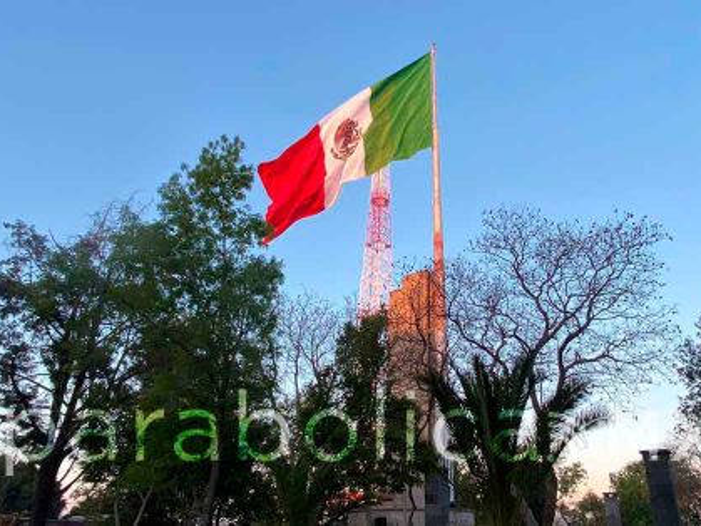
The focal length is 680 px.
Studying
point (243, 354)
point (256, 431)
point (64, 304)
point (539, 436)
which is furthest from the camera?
point (256, 431)

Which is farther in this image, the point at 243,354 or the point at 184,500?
the point at 184,500

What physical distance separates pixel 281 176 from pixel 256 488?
1500 centimetres

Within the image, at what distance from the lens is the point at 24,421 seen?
20.8 m

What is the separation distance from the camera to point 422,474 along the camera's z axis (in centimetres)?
2613

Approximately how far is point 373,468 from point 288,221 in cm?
1097

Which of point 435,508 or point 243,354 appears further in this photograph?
point 435,508

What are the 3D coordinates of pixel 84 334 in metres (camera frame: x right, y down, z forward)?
(-7.53, 2.01, 19.36)

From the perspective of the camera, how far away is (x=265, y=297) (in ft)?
57.8

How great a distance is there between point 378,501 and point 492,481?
1725 centimetres

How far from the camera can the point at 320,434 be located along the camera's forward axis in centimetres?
2274

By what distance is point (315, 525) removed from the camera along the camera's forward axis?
688 inches

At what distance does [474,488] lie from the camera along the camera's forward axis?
11.1 metres

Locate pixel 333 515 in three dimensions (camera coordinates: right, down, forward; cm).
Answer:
(-63, 946, 2553)

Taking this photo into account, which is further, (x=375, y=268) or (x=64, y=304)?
(x=375, y=268)

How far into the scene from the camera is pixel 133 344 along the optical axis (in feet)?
65.9

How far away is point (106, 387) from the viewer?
67.6 ft

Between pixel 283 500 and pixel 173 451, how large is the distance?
415 cm

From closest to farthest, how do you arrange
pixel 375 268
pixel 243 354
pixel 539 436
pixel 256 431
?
pixel 539 436 → pixel 243 354 → pixel 256 431 → pixel 375 268

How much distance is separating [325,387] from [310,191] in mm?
8731

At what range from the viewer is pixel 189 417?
1854cm

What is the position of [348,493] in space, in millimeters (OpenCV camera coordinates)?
(-63, 8865, 26178)

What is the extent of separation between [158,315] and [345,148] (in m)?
6.56
